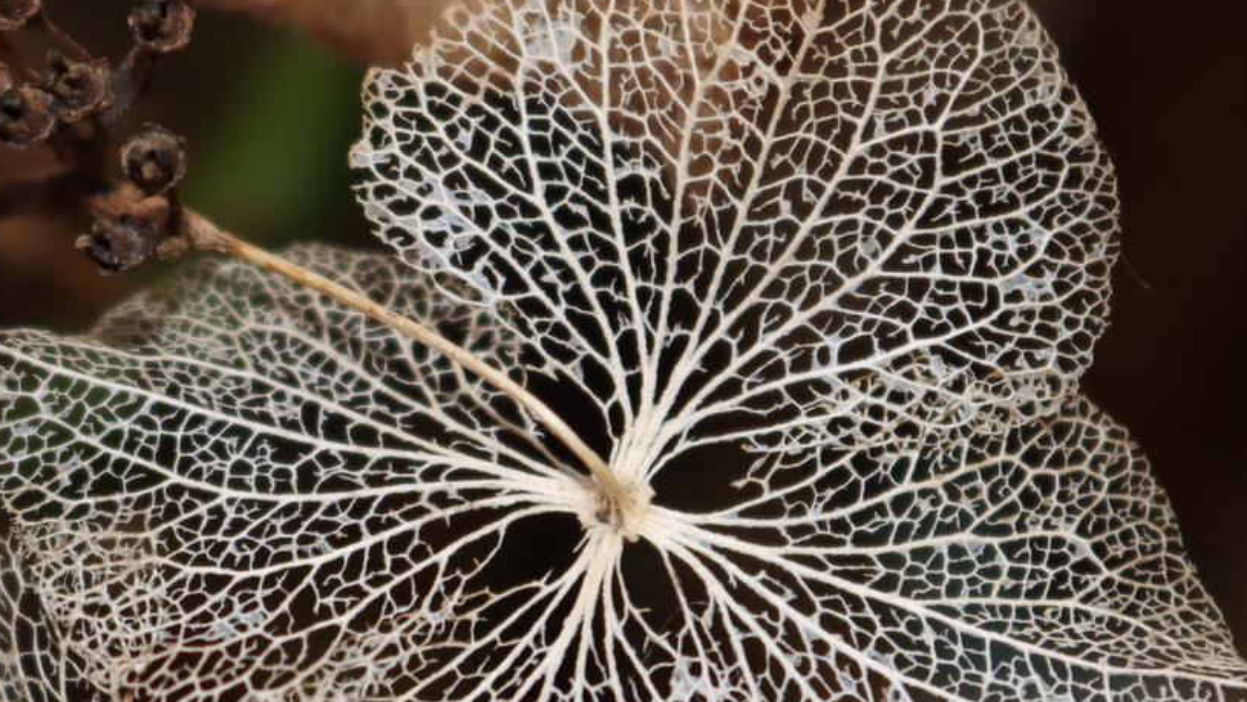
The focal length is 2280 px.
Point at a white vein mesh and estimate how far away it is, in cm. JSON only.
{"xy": [717, 647], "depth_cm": 7.2}
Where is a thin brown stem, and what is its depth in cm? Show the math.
Location: (422, 334)
Endpoints: (189, 215), (645, 497)
Size in the image = √((645 - 189)² + (497 - 215)²) = 536 px
True size ≈ 1.7 cm
Distance = focal length · true size / size in the image = 2280 · 1.7 / 536 = 7.2 cm
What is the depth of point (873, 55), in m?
0.071
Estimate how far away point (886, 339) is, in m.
0.073
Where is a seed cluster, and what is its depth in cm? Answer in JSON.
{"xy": [80, 88], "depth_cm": 6.7}
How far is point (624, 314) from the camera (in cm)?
7.4
